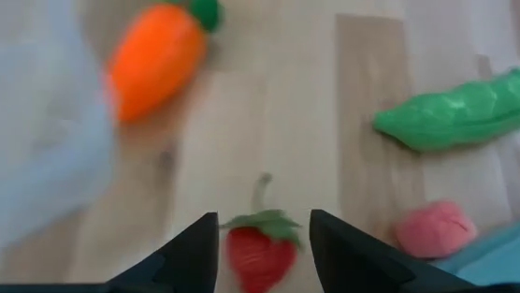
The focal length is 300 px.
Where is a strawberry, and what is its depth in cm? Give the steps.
Position in the image: (262, 238)
Edges: (229, 260), (300, 245)
Span in the image = sqrt((300 - 229)^2 + (260 - 245)^2) = 73 px
True span ≈ 3.2 cm
Distance = focal length * true span / span in the image = 300 * 3.2 / 73 = 13.2 cm
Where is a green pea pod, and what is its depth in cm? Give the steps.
Position in the image: (466, 115)
Edges: (449, 90), (464, 144)
Span in the image = sqrt((464 - 449)^2 + (144 - 90)^2) = 56 px
True span ≈ 2.8 cm
Distance = focal length * true span / span in the image = 300 * 2.8 / 56 = 15.0 cm
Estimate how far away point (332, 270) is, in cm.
8.6
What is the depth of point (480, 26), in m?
0.20
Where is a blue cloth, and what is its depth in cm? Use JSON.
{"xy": [490, 262], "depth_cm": 13.1}
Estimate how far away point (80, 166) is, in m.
0.16
